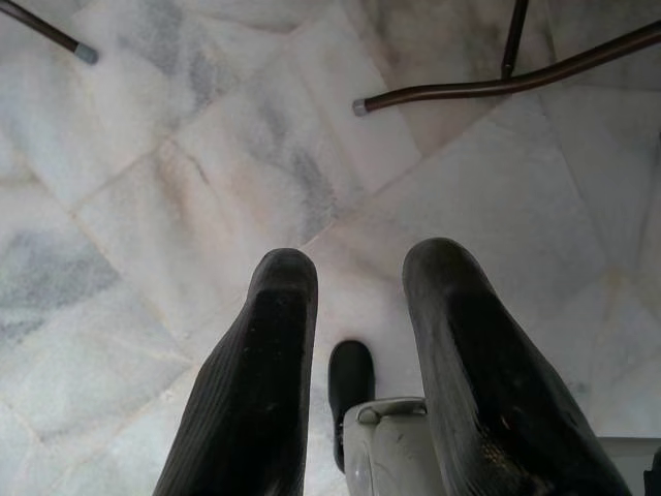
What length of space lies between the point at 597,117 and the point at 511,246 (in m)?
0.302

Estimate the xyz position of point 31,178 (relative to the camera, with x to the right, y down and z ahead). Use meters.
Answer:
(-0.493, -0.114, 0.676)

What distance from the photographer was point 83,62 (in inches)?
27.43

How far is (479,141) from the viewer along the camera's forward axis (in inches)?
27.51

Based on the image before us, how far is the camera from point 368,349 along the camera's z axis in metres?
0.659

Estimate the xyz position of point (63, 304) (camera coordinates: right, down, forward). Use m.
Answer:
(-0.429, 0.089, 0.658)

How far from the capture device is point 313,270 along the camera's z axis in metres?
0.096

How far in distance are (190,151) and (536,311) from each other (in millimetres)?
622

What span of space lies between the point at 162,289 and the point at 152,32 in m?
0.438

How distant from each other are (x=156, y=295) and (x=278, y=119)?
0.347m

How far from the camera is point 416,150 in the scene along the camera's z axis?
2.273 feet

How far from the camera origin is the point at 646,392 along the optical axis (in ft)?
2.188

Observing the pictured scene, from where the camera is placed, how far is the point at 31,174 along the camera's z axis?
2.218 ft

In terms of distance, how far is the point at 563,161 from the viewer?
71.2 centimetres

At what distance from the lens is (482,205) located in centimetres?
68.7

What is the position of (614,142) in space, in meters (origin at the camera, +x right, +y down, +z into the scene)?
(0.502, -0.189, 0.737)

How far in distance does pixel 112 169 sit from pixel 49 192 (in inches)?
4.23

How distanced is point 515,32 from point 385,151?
26.3cm

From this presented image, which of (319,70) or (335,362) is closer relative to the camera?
(335,362)
